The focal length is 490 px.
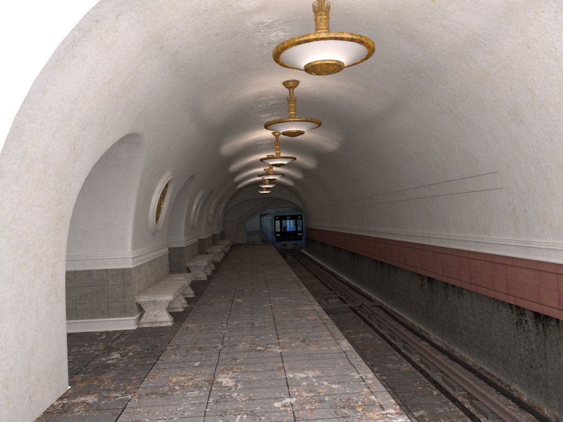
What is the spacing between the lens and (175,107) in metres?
6.92

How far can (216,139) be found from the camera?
11.2 m

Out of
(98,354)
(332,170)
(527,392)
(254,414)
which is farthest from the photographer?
(332,170)

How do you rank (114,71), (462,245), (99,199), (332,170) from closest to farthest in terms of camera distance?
(114,71) < (99,199) < (462,245) < (332,170)

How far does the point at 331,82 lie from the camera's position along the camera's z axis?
8.37 metres

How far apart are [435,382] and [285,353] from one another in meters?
3.21

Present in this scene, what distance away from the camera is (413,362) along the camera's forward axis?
904 cm

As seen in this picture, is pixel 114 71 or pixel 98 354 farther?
pixel 98 354

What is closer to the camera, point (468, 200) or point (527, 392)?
point (527, 392)

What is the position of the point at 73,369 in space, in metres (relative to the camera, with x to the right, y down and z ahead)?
(-2.42, 1.85, 5.68)

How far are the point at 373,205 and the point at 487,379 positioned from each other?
23.9ft

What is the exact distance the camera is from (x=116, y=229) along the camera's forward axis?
7.76 m

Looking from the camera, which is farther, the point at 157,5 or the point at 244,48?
the point at 244,48

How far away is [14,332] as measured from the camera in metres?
3.95

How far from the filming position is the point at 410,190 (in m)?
10.6

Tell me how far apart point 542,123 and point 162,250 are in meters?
7.57

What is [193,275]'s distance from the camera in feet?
34.7

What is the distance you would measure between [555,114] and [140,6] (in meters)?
4.27

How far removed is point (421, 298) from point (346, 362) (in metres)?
6.04

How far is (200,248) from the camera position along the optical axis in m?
19.7

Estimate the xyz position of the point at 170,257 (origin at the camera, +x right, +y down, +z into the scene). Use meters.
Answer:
(-3.12, 1.32, 13.74)

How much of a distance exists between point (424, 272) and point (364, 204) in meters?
5.06

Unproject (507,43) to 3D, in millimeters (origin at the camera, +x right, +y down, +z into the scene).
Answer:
(2298, -1701, 4953)
